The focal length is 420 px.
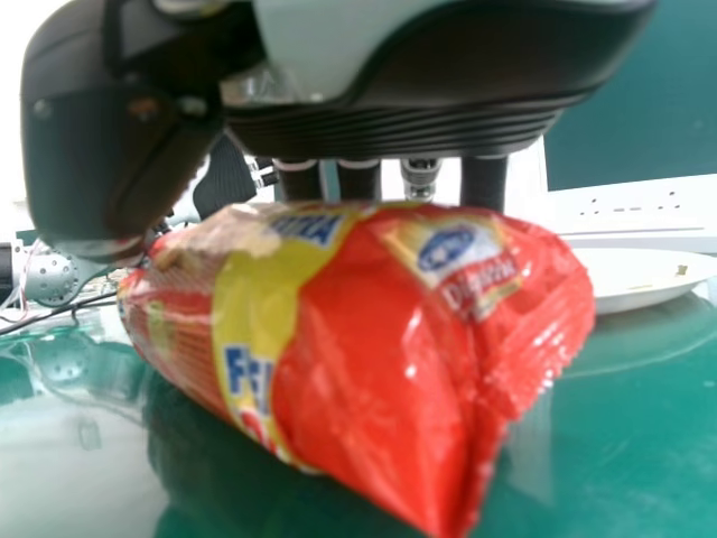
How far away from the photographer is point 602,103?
575 mm

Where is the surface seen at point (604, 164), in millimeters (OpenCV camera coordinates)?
(342, -162, 588)

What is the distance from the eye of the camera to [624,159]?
0.56m

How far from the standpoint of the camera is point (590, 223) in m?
0.53

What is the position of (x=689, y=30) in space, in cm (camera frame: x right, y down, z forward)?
(42.9, -33.3, 43.5)

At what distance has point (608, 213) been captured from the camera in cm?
51.9

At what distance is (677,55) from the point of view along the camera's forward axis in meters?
0.46

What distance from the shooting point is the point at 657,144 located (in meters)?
0.51

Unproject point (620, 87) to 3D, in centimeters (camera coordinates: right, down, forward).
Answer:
(36.0, -27.5, 54.7)

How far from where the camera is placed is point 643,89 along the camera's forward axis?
1.690 feet

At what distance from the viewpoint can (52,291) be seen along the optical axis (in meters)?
0.29

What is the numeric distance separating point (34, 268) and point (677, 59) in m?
0.79

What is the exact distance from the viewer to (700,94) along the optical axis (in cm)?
44.6
